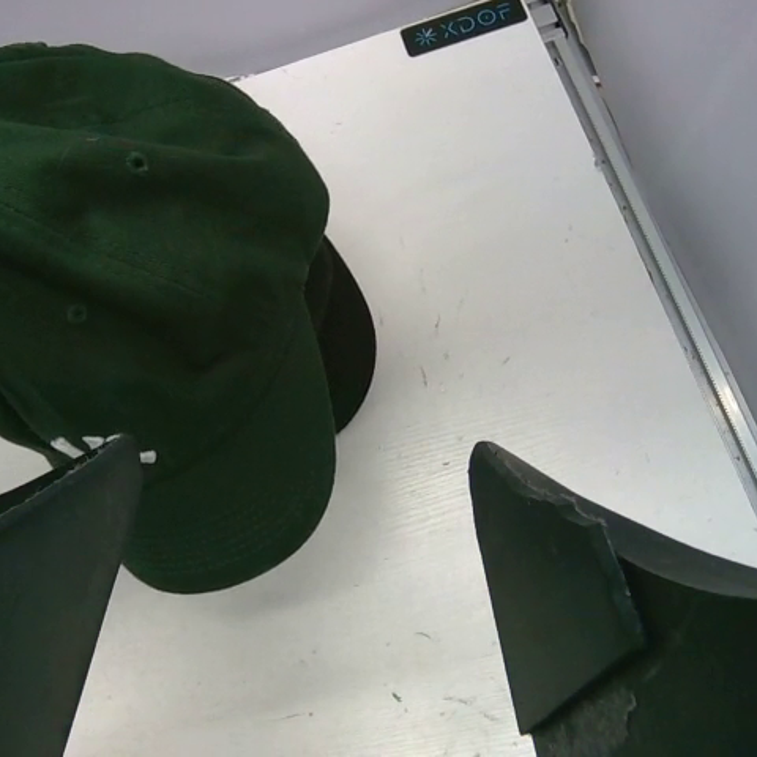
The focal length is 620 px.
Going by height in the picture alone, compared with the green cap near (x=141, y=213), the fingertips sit lower.
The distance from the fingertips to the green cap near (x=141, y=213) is 0.107 meters.
